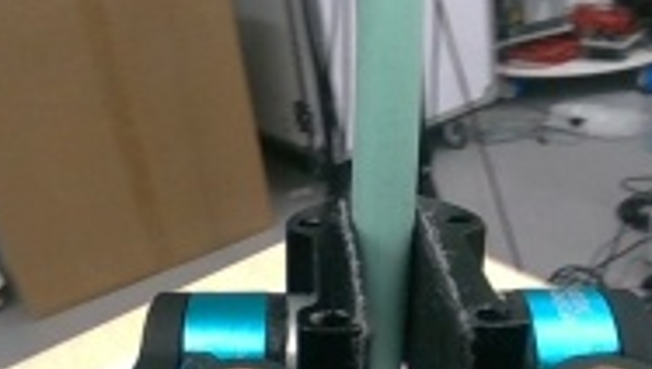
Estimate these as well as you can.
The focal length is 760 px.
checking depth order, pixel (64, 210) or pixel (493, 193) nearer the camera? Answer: pixel (64, 210)
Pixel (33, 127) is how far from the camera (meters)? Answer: approx. 1.76 m
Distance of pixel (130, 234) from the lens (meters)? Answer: approx. 1.95 m
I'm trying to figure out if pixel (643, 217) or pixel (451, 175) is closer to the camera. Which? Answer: pixel (643, 217)
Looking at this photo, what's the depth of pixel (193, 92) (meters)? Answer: approx. 1.95 m
